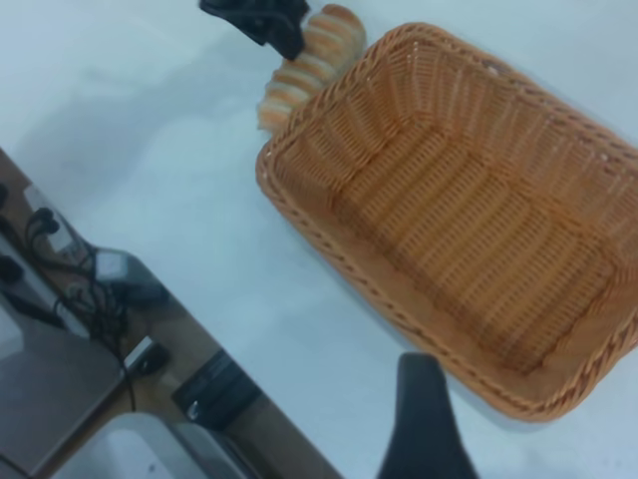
<question>From this vantage point, how far off is pixel (578, 462)? Give it in millimeters. Reply in plain English.</question>
<answer>Maybe 441 millimeters.</answer>
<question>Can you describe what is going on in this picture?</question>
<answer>A brown wicker basket with nothing in it sits on a white surface, and a dark gripper is at a loaf of bread just beyond its rim. A blurry dark shape pokes in at the bottom edge. Past the edge of the surface, at the lower left, there are cables and some grey and black equipment.</answer>
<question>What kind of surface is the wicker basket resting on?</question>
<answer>A plain white tabletop</answer>
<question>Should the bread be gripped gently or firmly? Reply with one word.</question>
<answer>Gently</answer>
<question>Which one is deeper in the image, the yellow basket located at (300, 191) or pixel (142, 23)? Reply in plain English.</question>
<answer>Pixel (142, 23) is farther.</answer>
